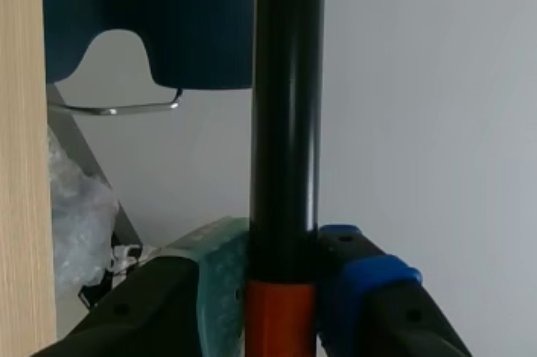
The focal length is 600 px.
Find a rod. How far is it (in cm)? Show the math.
Position in the image: (288, 94)
Edge pixels: (250, 229), (312, 231)
Span in pixels = sqrt((312 - 250)^2 + (231 - 229)^2) = 62 px
Actual span: about 1.2 cm
Depth = focal length * actual span / span in pixels = 600 * 1.2 / 62 = 11.6 cm
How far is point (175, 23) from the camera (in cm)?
89.4
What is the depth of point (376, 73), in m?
1.23
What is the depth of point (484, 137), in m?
1.30
